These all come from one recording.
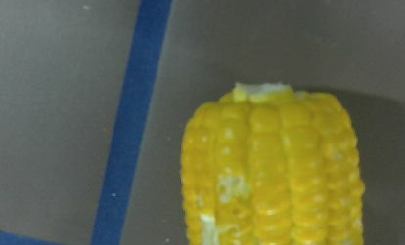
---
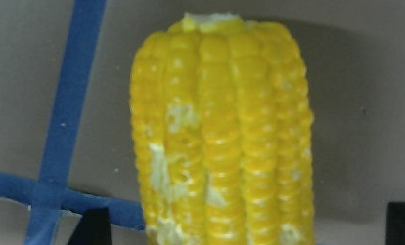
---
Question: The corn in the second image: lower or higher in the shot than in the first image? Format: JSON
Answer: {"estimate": "higher"}

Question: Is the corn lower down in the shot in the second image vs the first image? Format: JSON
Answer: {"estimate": "no"}

